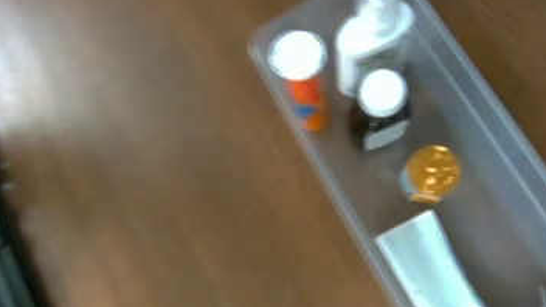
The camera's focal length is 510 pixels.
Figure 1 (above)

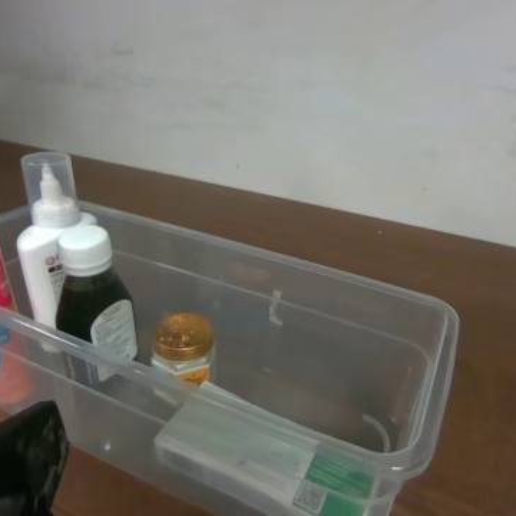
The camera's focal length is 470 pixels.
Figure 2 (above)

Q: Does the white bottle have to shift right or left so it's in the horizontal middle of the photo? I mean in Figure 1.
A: Left.
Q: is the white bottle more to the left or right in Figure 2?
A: Left.
